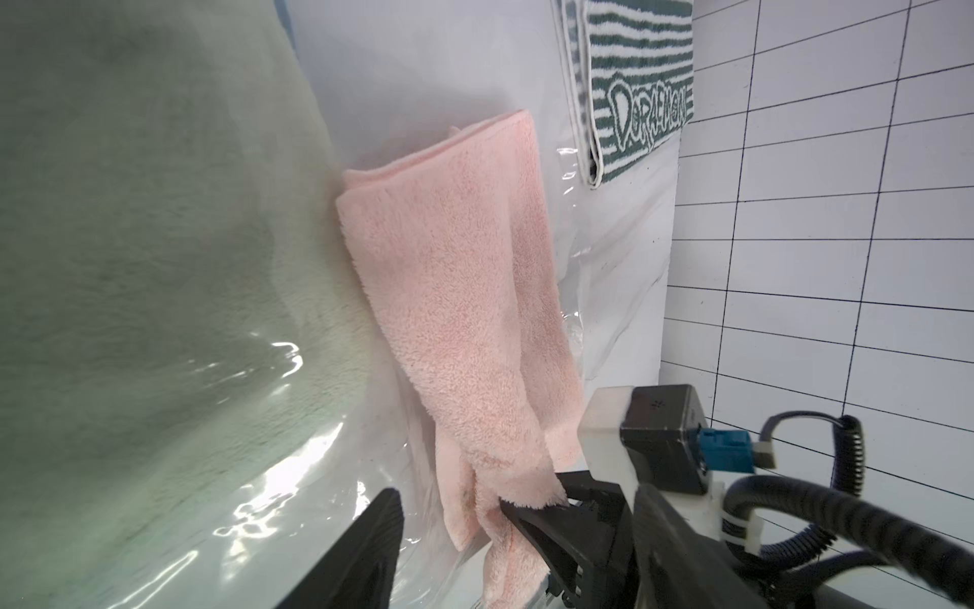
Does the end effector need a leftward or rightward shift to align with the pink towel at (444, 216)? left
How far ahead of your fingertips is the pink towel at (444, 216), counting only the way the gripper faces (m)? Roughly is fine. approximately 0.10m
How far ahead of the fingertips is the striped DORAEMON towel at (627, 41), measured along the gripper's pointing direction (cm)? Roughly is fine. approximately 37cm
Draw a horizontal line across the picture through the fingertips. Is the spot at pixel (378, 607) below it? yes
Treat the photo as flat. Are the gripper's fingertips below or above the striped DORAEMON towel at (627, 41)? below
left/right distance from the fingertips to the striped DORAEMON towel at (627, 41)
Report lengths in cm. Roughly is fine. 13cm to the right
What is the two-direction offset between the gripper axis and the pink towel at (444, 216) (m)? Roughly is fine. 0.03m to the left; 0.05m up
